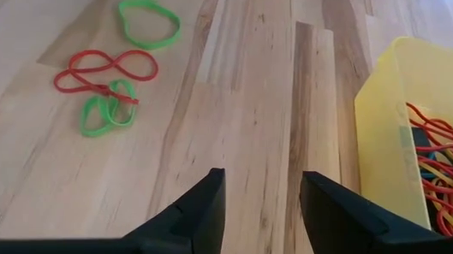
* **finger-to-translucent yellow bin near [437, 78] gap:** 22.8 centimetres
